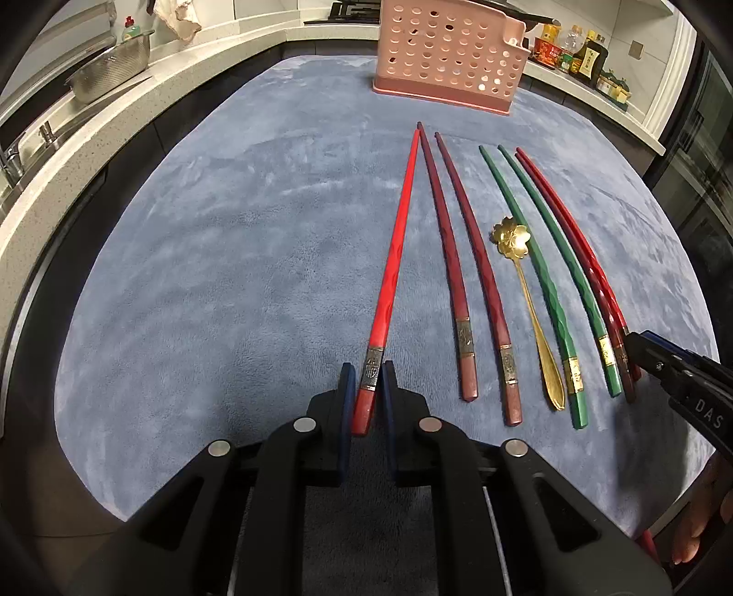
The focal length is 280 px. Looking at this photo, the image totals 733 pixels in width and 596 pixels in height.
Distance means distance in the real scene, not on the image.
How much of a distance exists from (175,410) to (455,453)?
0.404 feet

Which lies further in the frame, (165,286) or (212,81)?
(212,81)

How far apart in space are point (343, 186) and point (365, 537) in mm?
196

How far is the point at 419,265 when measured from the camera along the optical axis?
0.150 m

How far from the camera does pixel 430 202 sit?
0.574 feet

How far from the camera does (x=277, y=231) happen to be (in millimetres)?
156

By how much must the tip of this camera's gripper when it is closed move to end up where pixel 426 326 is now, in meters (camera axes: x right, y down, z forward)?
(0.028, -0.021, 0.002)

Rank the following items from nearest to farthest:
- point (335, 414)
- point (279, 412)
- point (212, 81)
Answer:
point (335, 414) < point (279, 412) < point (212, 81)

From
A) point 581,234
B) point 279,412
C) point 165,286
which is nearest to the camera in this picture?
point 279,412

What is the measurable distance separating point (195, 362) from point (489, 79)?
0.395 metres

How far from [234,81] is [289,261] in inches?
18.69

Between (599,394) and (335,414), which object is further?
(599,394)

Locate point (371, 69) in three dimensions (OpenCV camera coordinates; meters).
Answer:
(0.007, -0.352, 0.331)

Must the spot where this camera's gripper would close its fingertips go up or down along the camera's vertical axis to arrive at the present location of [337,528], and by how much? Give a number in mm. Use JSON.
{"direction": "down", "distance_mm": 60}

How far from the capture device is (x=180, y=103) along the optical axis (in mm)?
256

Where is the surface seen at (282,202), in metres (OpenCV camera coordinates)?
(-0.055, -0.061, 0.169)

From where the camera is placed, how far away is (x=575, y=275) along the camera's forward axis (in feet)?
0.505

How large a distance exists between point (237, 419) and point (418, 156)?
215mm

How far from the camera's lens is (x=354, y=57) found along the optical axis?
1.239 ft

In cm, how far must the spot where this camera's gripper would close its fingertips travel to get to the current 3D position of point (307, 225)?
8.9

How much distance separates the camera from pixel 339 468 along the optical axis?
0.203 ft

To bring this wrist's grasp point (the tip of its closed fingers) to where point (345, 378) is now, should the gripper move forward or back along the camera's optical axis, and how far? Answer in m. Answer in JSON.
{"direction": "back", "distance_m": 0.027}

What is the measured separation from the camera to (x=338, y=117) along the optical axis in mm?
232

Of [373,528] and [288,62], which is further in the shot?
[288,62]

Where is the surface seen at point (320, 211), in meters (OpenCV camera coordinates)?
(-0.029, -0.053, 0.165)

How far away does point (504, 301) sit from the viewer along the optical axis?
0.467ft

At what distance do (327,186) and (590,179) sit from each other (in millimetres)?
299
